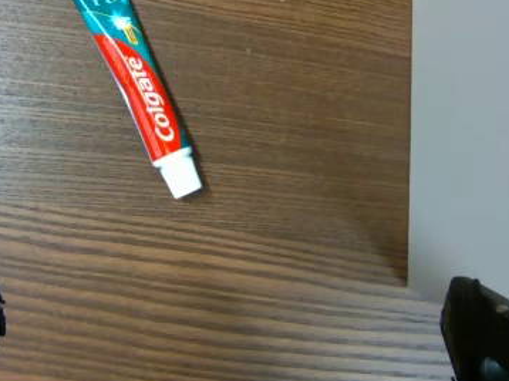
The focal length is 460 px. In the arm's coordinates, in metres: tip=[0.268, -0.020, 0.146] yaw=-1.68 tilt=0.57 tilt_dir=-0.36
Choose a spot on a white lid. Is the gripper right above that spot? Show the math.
White lid: at (177, 169)
Spot straight below the gripper: (174, 224)
Offset right in the image: about 0.000 m
Offset up in the image: about 0.029 m
Image right, in the arm's axes = (cos(yaw), sin(yaw)) = (cos(-1.68), sin(-1.68)) = (-0.109, -0.994)
Image up, in the arm's axes = (-sin(yaw), cos(yaw)) = (0.994, -0.109)
Move = offset right * image right + offset up * image up = 0.000 * (-0.109, -0.994) + 0.029 * (0.994, -0.109) = (0.029, -0.003) m
Goal = tip + move = (0.268, -0.020) + (0.029, -0.003) = (0.297, -0.023) m
Length of the move = sqrt(0.029^2 + (-0.003)^2) = 0.029 m
Lined up (within 0.02 m)? 0.029 >= 0.02, so no
